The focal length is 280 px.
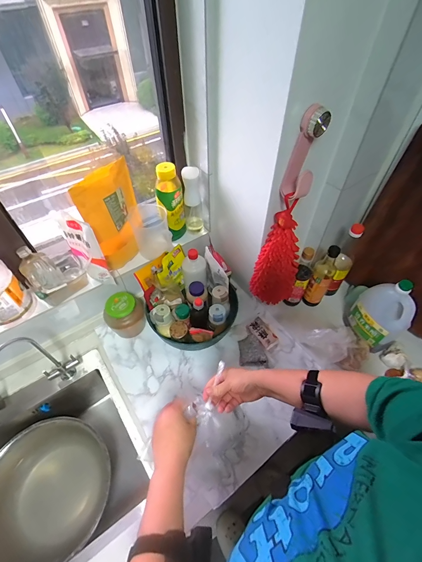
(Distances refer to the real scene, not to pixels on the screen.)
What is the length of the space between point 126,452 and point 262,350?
20.02 inches

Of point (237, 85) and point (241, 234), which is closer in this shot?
point (237, 85)

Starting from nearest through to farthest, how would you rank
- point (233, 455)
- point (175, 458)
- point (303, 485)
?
point (303, 485)
point (175, 458)
point (233, 455)

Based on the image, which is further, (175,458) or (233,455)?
(233,455)

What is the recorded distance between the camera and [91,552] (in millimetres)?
572

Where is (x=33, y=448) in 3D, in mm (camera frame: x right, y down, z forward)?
(-486, 461, 756)

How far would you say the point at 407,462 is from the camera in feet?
0.85

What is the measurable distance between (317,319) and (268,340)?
20.5cm

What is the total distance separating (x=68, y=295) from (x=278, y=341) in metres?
0.63

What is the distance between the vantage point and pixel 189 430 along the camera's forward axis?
0.50m

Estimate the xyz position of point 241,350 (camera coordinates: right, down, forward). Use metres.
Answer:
(0.092, 0.208, 0.823)

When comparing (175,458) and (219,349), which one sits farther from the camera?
(219,349)

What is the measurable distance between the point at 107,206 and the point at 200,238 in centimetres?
32.5

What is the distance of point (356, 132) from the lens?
24.82 inches

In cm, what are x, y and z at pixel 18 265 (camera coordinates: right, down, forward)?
(-50.1, -4.1, 71.7)

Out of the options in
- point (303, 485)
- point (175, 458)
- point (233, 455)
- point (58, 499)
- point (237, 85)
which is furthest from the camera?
point (58, 499)

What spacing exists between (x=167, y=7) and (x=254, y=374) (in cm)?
77.6

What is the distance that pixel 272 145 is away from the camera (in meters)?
0.56

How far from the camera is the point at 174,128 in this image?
2.469ft

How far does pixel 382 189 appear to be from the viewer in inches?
32.87

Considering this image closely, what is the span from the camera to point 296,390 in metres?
0.52

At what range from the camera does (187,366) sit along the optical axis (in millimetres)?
800

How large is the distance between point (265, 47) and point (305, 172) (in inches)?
9.28
